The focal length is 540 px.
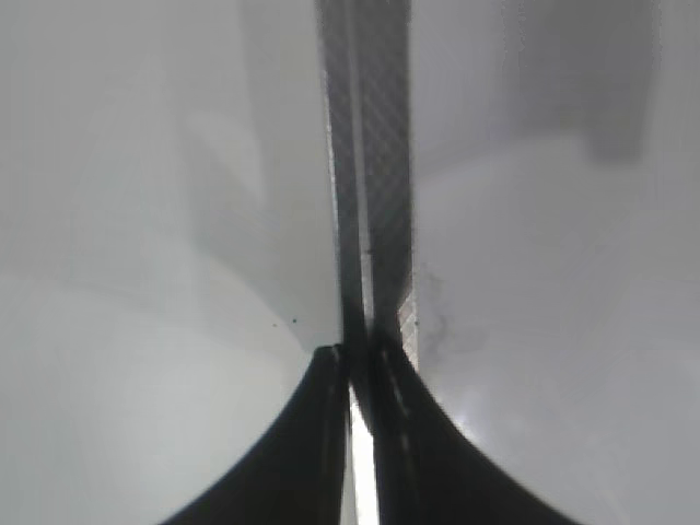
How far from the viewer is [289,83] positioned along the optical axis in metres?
0.107

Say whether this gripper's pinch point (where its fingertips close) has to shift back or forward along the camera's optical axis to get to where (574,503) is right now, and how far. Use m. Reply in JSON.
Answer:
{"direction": "forward", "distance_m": 0.023}

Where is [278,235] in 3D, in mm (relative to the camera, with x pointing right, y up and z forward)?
(-16, 2, 118)

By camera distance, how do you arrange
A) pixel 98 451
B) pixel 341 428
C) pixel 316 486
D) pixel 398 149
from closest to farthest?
pixel 316 486 → pixel 341 428 → pixel 398 149 → pixel 98 451

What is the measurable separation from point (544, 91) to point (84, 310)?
0.364 ft

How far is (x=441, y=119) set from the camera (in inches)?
4.37

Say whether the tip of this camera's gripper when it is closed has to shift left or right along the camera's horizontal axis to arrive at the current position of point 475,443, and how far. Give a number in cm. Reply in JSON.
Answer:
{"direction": "right", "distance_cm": 2.9}

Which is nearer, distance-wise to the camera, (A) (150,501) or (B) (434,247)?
(B) (434,247)

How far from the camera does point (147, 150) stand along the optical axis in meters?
0.112

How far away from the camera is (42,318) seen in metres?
0.124

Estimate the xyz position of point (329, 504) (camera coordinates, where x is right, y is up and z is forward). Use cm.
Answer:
(-0.3, -3.3, 6.8)

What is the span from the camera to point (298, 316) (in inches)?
4.92

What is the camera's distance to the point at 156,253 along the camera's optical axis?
0.120 meters

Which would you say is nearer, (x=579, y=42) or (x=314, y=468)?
(x=314, y=468)

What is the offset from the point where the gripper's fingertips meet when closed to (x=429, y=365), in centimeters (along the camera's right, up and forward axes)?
(1.6, 0.7, 0.8)

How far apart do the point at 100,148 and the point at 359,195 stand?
54mm

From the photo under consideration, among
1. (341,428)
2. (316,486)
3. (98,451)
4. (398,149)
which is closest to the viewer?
(316,486)

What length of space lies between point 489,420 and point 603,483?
3.7 centimetres

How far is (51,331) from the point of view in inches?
4.93

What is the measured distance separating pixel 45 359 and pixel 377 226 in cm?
8.4

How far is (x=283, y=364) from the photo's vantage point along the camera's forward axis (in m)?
0.129

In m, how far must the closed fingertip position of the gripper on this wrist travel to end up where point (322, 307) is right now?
0.023

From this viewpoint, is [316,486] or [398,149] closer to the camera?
[316,486]

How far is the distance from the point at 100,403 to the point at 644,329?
0.131m

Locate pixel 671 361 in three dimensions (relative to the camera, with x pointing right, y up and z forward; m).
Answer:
(0.077, -0.028, 0.130)

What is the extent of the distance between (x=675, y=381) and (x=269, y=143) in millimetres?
111

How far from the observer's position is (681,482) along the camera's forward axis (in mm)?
141
